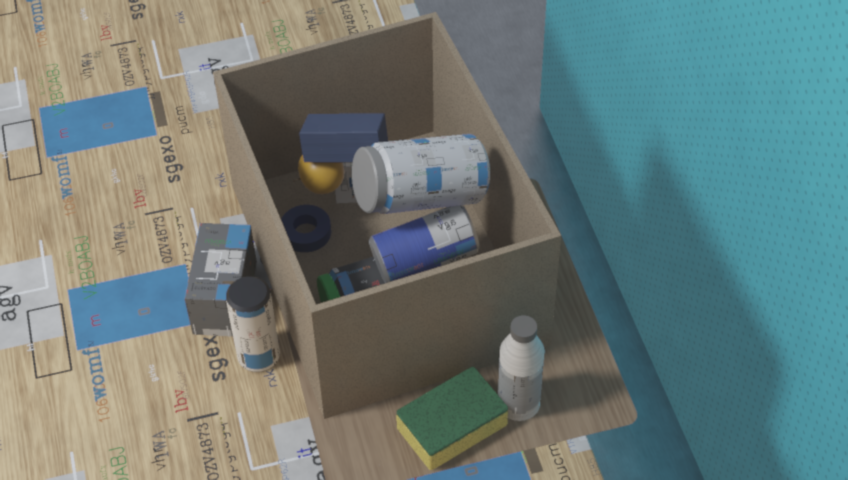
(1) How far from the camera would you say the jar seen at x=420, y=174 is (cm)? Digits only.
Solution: 176
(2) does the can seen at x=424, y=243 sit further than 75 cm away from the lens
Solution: Yes.
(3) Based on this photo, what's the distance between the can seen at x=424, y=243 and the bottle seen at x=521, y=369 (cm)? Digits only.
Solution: 19
